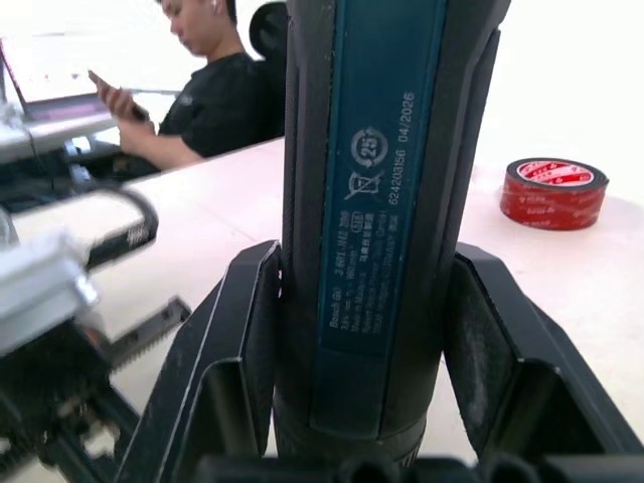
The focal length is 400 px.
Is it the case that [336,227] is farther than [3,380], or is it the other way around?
[3,380]

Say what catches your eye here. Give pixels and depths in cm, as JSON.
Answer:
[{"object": "seated person", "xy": [196, 96], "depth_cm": 88.4}]

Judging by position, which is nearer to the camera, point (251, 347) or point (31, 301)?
point (251, 347)

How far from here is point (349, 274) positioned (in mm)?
69

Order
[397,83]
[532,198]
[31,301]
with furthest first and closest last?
[532,198]
[31,301]
[397,83]

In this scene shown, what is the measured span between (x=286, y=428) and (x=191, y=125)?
2.922ft

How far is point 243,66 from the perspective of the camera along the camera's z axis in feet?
2.932

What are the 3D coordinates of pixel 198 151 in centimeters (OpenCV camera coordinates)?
(-27.8, -19.8, 88.4)

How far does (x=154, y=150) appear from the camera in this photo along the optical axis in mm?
875

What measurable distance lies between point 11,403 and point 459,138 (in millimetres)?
155

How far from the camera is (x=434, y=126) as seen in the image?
2.39 inches

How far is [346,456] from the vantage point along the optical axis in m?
0.084

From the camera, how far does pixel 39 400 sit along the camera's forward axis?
0.430 ft

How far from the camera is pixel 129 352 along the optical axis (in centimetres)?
16.7

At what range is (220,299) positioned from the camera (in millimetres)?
66

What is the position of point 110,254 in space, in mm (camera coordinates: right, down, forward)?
(-77, 5, 141)

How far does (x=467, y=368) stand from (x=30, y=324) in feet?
0.396
